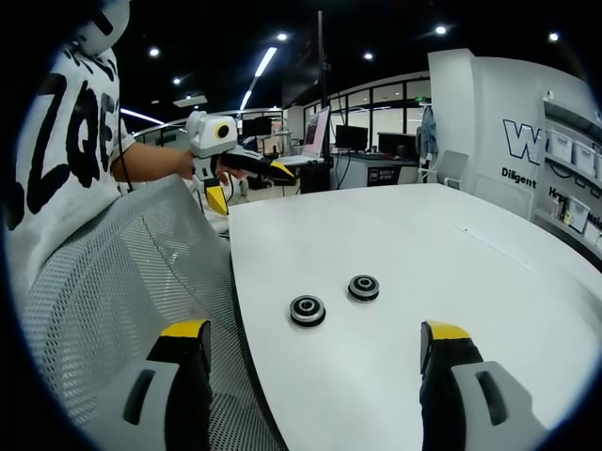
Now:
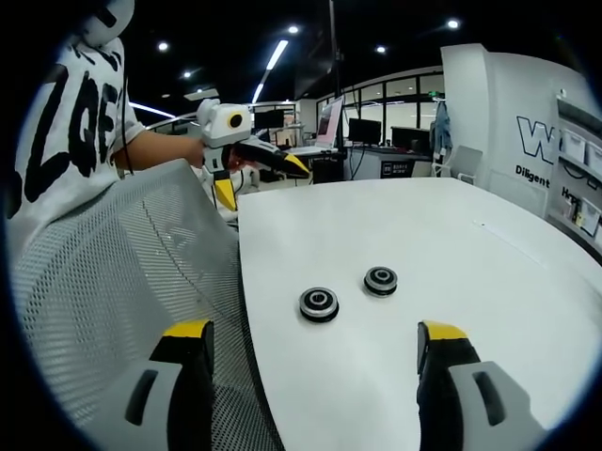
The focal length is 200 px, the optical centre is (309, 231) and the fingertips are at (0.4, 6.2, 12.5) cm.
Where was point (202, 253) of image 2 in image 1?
[197, 265]
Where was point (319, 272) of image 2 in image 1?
[306, 281]
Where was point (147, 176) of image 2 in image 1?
[145, 193]
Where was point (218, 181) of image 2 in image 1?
[209, 188]
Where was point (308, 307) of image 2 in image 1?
[298, 313]
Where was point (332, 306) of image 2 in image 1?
[319, 312]
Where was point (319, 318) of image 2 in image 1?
[308, 323]
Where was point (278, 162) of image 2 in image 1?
[265, 168]
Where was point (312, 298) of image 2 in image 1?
[301, 305]
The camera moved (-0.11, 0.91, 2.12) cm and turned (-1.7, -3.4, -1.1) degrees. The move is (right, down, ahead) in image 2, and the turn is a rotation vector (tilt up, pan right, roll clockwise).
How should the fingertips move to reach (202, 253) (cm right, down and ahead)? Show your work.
Match in image 1: (197, 265)
Lens distortion: too large to triangulate
Depth by eye ≈ 25.1 cm
Right of the camera ≈ -15.0 cm
Down from the camera ≈ 3.1 cm
From the fingertips = (right, down, depth) - fingertips = (-15.0, 3.1, 25.1) - (0.4, 6.2, 12.5) = (-15.4, -3.1, 12.6) cm
Between the fingers? no
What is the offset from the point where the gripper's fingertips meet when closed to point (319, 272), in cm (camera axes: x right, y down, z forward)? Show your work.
Match in image 1: (306, 281)
Lens distortion: small
With the camera's turn undone = (306, 281) rotated by (1.7, 3.4, 1.1) degrees = (317, 275)
Shift in y = 275 - 272 = 3 px, too small to triangulate
Depth by eye ≈ 28.2 cm
Right of the camera ≈ 1.4 cm
Down from the camera ≈ 6.0 cm
From the fingertips = (right, down, depth) - fingertips = (1.4, 6.0, 28.2) - (0.4, 6.2, 12.5) = (1.0, -0.2, 15.7) cm
Between the fingers? no
